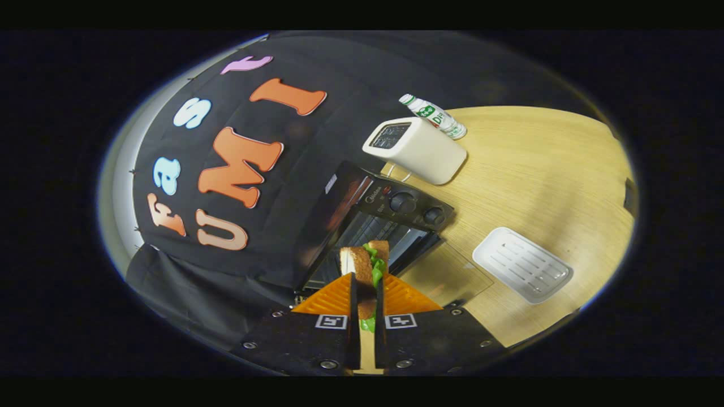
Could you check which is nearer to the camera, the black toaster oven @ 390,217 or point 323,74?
That's the black toaster oven @ 390,217.
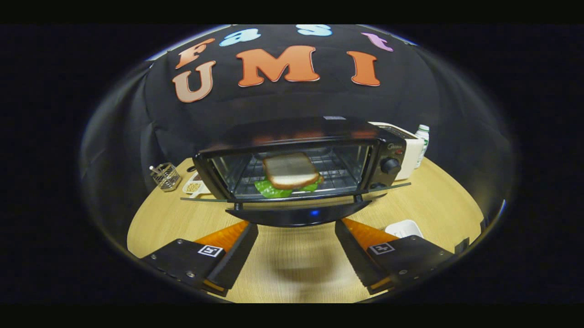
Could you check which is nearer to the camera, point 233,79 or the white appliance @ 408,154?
That's the white appliance @ 408,154.
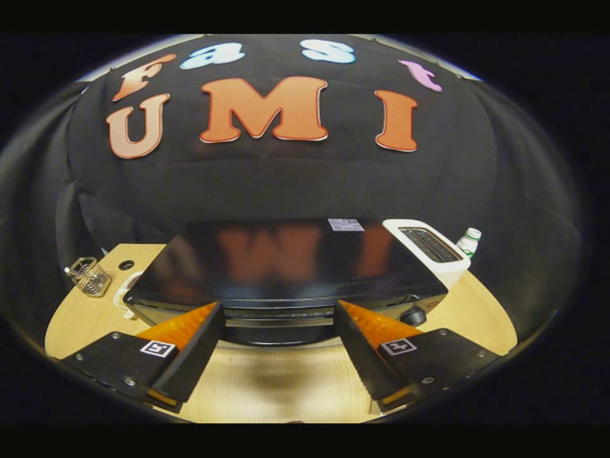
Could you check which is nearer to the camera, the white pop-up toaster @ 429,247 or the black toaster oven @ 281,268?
That's the black toaster oven.
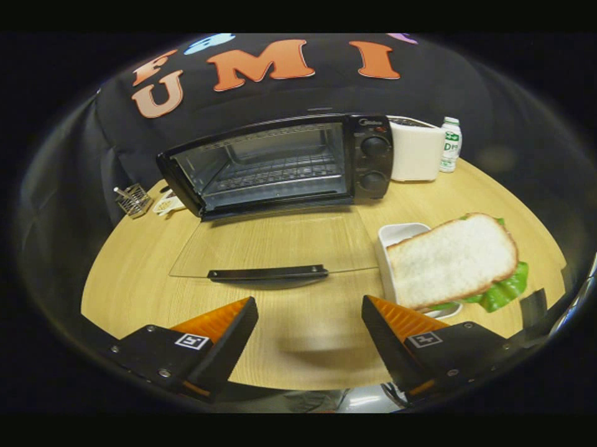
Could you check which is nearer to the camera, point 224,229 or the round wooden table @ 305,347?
That's the round wooden table @ 305,347.
